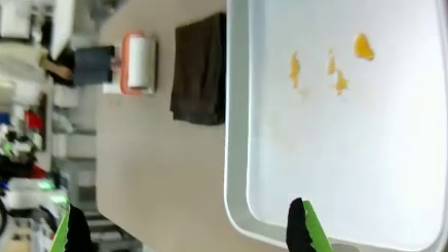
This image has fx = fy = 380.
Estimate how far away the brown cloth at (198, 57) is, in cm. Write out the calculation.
Real size ≈ 16.7 cm
Endpoints: (197, 123), (199, 21)
Size in pixels = √((199 − 197)² + (123 − 21)²) = 102 px
Distance from the camera = focal length × real size / size in pixels = 380 × 16.7 / 102 = 62.2 cm
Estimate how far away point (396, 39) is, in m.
0.29
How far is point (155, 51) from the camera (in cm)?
78.7
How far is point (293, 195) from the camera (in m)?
0.40
